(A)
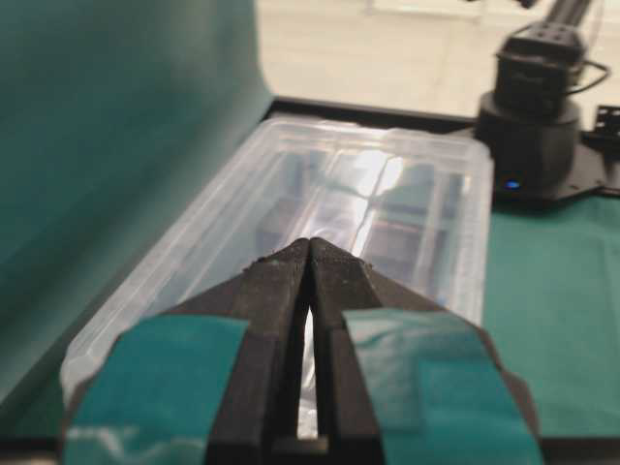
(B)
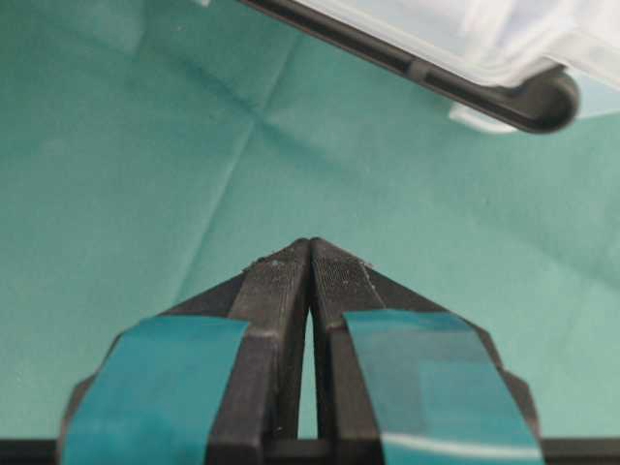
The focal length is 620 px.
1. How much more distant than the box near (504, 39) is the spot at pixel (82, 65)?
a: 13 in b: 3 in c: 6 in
c
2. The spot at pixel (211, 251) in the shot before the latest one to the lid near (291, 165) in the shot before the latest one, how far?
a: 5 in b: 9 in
a
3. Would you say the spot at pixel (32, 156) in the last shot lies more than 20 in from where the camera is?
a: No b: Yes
a
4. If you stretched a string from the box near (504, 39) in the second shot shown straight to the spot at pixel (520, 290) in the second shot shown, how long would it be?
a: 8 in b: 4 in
a
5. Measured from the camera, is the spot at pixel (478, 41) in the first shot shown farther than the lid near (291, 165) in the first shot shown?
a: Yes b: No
a
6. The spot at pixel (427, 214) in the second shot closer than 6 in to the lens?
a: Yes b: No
b
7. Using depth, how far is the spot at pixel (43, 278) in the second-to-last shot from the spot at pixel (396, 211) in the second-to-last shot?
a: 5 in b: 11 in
b
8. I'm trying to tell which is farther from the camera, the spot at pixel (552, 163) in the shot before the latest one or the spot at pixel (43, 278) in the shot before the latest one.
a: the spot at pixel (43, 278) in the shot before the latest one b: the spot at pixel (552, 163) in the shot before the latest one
b
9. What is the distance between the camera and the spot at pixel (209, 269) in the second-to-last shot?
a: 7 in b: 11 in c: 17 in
c
